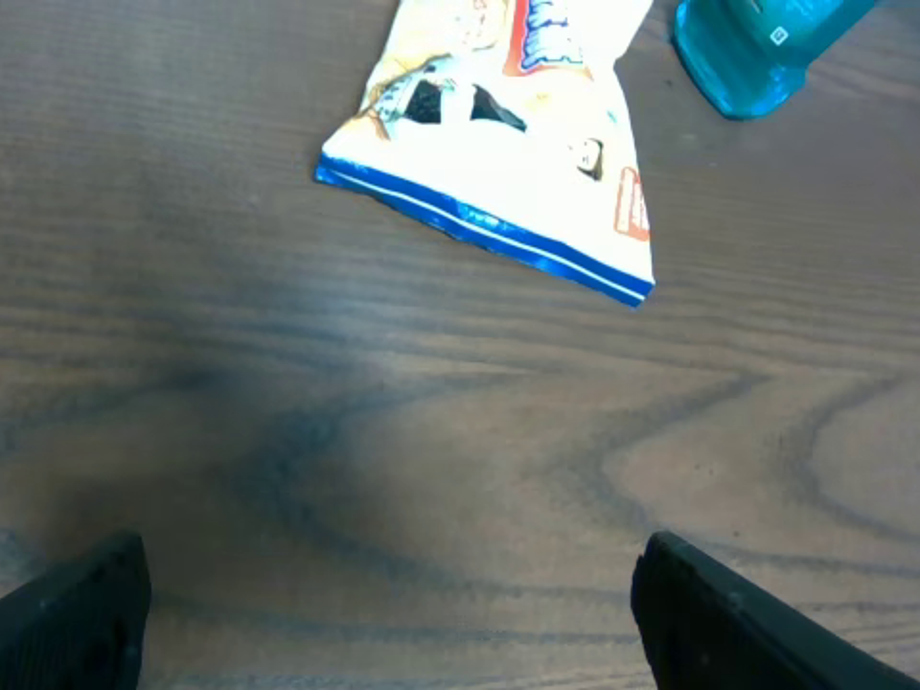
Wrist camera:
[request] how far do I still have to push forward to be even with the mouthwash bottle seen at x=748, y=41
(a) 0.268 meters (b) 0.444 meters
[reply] a
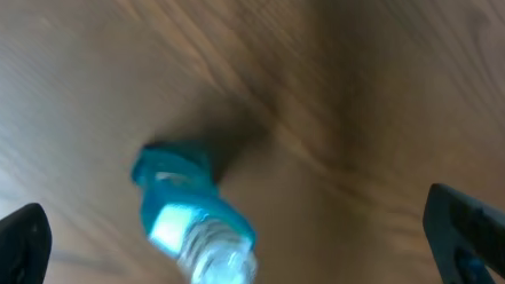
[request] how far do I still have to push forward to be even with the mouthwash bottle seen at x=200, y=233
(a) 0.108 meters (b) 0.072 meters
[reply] b
